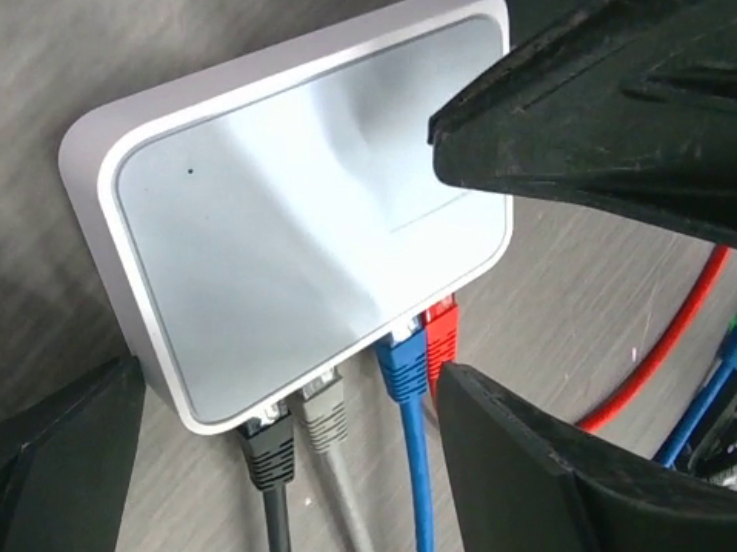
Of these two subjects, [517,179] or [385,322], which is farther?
[385,322]

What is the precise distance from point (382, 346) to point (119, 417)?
77 millimetres

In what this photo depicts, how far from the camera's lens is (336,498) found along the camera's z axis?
200mm

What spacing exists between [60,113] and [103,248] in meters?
0.027

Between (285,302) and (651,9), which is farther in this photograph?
(285,302)

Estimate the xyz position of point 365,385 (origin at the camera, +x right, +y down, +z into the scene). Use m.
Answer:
(-0.001, 0.033, 0.200)

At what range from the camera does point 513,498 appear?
9.9cm

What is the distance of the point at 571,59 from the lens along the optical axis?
10.5 centimetres

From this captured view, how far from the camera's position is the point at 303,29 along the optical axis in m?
0.145

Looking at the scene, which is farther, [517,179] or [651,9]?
[517,179]

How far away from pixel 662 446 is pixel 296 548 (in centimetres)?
25.7

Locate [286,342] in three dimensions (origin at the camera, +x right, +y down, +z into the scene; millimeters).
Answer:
(-18, 14, 142)

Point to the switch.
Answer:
(293, 232)

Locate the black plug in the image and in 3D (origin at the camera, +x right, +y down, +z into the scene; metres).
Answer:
(270, 455), at (-0.025, 0.044, 0.162)

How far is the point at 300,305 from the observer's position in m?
0.141

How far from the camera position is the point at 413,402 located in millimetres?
191

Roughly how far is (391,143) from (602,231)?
144 millimetres

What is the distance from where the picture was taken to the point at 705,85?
0.341 feet

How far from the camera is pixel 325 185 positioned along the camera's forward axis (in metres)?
0.135
